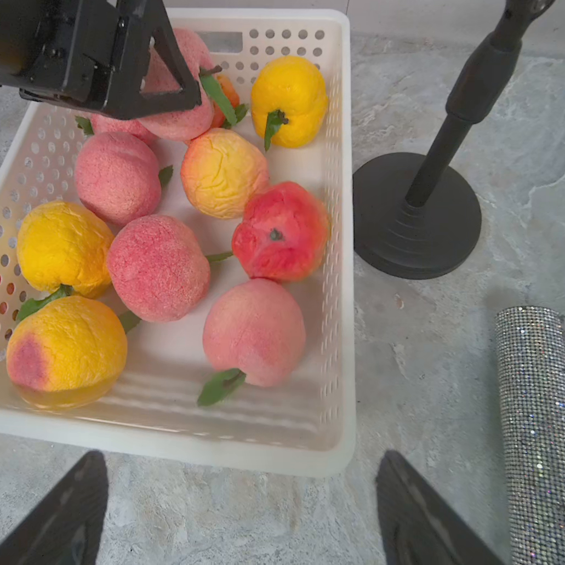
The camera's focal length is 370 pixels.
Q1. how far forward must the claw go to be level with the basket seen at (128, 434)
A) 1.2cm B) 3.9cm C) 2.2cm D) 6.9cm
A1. D) 6.9cm

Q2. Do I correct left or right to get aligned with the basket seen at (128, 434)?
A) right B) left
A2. B) left

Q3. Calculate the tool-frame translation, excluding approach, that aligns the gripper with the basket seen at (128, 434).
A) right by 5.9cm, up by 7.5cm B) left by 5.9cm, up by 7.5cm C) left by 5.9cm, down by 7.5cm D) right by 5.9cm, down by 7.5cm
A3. C) left by 5.9cm, down by 7.5cm

